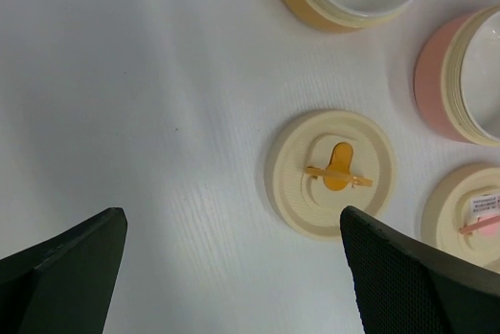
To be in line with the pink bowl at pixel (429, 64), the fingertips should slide 17 cm to the right.
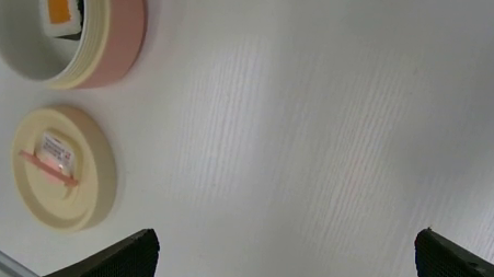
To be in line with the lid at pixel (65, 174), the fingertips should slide 20 cm to the left.
